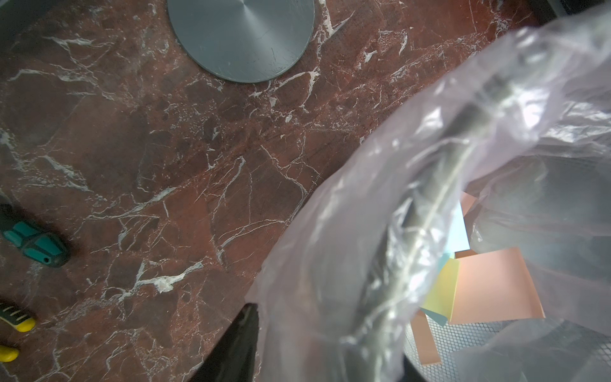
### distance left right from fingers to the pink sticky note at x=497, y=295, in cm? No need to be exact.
right: 17

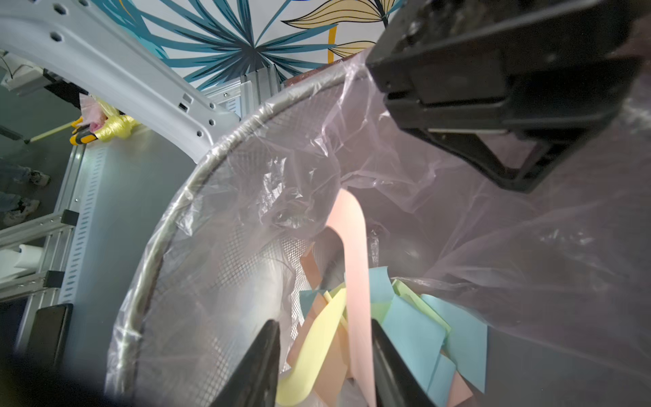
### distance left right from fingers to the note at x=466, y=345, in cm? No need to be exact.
right: 13

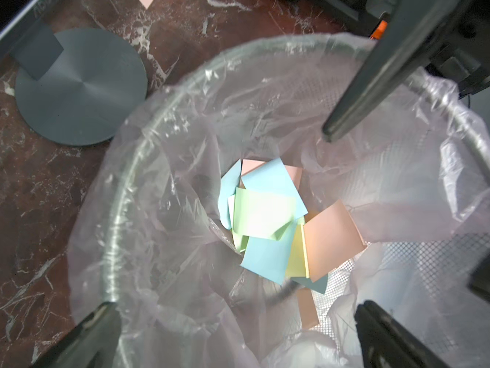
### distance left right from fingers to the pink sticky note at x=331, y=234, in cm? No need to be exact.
right: 10

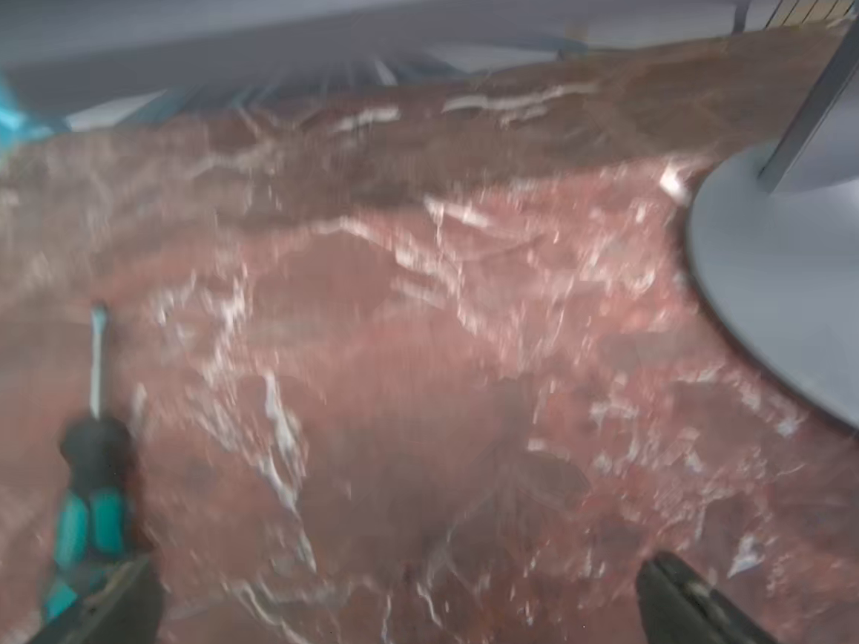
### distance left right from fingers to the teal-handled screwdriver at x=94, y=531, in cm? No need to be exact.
left: 11

